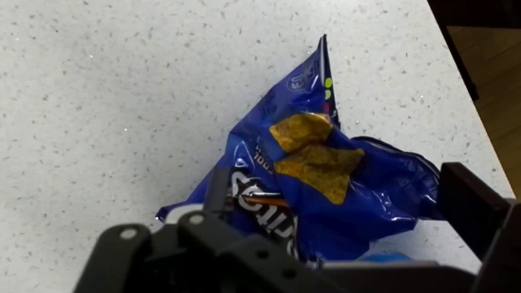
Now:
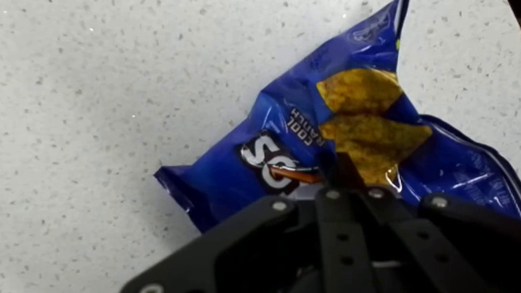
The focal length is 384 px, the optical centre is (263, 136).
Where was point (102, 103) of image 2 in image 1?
[99, 118]
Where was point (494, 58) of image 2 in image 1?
[435, 92]
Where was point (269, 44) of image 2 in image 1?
[243, 74]
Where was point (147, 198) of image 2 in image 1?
[137, 198]
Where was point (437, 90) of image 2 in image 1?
[385, 117]
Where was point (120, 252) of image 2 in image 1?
hidden
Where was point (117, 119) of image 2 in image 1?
[112, 131]
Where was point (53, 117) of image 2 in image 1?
[56, 128]
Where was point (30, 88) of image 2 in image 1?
[37, 103]
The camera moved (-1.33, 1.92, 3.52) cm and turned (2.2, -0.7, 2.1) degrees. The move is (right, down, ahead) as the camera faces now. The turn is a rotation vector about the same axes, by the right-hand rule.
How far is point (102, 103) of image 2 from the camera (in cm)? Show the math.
Same point in image 1: (99, 118)
Lens distortion: small
Corrected for the turn = (99, 118) rotated by (-2.2, 0.7, -2.1) degrees = (104, 139)
Parallax in y = 139 - 103 = 36 px
Pixels from centre = 139 - 136 = 3 px
Depth = (focal length · move down - pixels from centre · move ahead) / parallax = (384 · 1.92 - 3 · 3.52) / 36 = (737.28 - 10.56) / 36 = 726.72 / 36 = 20.2 cm
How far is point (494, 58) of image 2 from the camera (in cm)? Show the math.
Same point in image 1: (435, 92)
Lens distortion: small
Corrected for the turn = (435, 92) rotated by (-2.2, 0.7, -2.1) degrees = (439, 100)
Parallax in x = 439 - 494 = -55 px
Pixels from centre = 439 - 263 = 176 px
Depth = (focal length · move right - pixels from centre · move ahead) / parallax = (384 · (-1.33) - 176 · 3.52) / (-55) = (-510.72 - 619.52) / (-55) = -1130.24 / (-55) = 20.5 cm
